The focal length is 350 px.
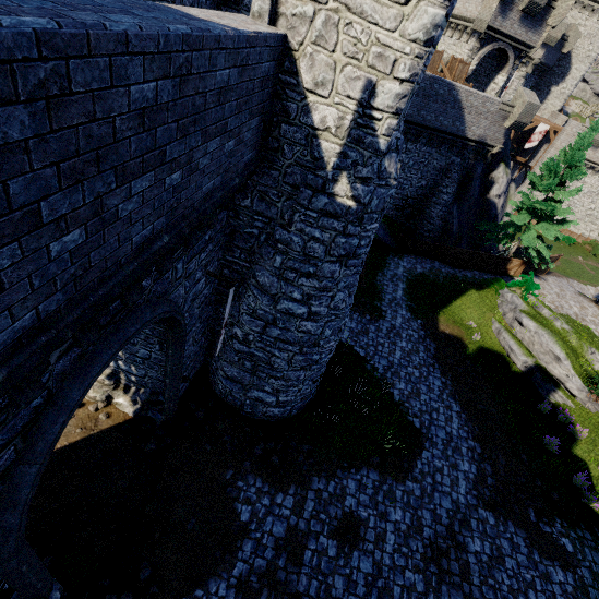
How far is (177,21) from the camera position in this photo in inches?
155

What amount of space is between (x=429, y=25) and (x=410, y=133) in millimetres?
18346

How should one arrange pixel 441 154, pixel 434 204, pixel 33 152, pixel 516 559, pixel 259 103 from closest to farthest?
pixel 33 152 < pixel 259 103 < pixel 516 559 < pixel 441 154 < pixel 434 204

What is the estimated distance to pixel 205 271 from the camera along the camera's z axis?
31.1 feet

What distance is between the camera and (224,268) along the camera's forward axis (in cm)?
1078

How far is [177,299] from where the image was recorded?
27.0ft

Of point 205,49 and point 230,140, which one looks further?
point 230,140

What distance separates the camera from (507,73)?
1013 inches

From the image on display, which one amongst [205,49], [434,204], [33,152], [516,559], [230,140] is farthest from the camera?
[434,204]

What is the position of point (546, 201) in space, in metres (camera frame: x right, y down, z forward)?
(17.14, -6.84, 23.99)

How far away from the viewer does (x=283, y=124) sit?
7900 millimetres

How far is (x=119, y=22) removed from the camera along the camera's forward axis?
9.82ft

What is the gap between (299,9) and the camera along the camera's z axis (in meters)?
6.61

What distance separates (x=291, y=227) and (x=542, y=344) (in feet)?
53.2

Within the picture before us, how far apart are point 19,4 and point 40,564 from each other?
333 inches

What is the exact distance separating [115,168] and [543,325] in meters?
21.2

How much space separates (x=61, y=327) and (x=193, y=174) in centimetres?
289

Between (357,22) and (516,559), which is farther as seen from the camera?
(516,559)

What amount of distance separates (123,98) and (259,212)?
6109 millimetres

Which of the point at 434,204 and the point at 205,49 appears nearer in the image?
the point at 205,49

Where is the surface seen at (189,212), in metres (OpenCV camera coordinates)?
(-1.79, -1.42, 5.70)

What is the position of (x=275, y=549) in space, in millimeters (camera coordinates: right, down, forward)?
(-680, 7116, 9980)

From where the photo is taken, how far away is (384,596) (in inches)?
389
